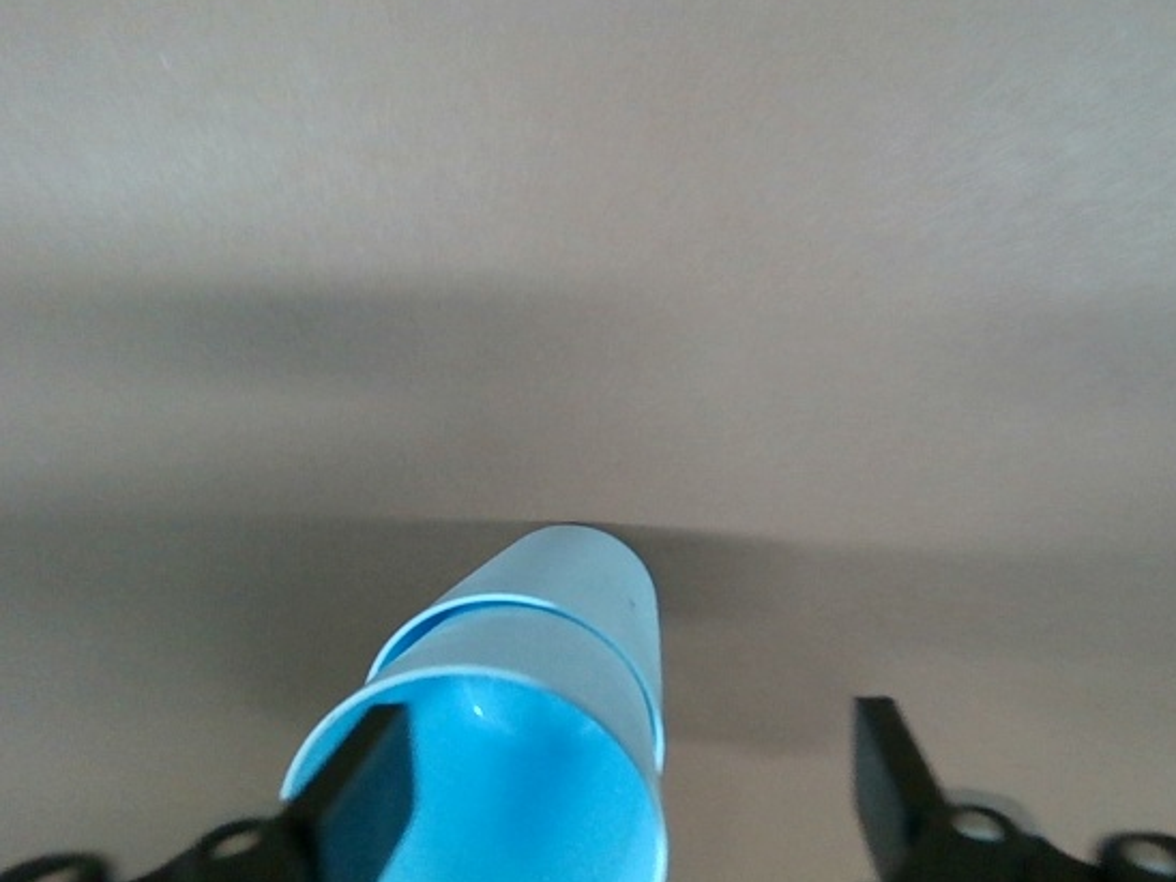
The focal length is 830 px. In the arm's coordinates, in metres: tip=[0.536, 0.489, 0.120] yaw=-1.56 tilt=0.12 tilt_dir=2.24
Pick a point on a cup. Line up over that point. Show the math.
Cup: pixel (548, 649)
Going straight down, the gripper lands at: (637, 717)
Gap right in the picture ~ -0.019 m
Gap up in the picture ~ 0.011 m
Picture right, in the arm's axes = (cos(yaw), sin(yaw)) = (cos(-1.56), sin(-1.56)) = (0.011, -1.000)
Picture up, in the arm's axes = (-sin(yaw), cos(yaw)) = (1.000, 0.011)
Move = gap right * picture right + gap up * picture up = -0.019 * (0.011, -1.000) + 0.011 * (1.000, 0.011) = (0.011, 0.019) m
Goal = tip + move = (0.536, 0.489) + (0.011, 0.019) = (0.547, 0.508) m
Length of the move = sqrt(0.011**2 + 0.019**2) = 0.022 m
Already lined up (within 0.02 m)? 0.022 >= 0.02, so no
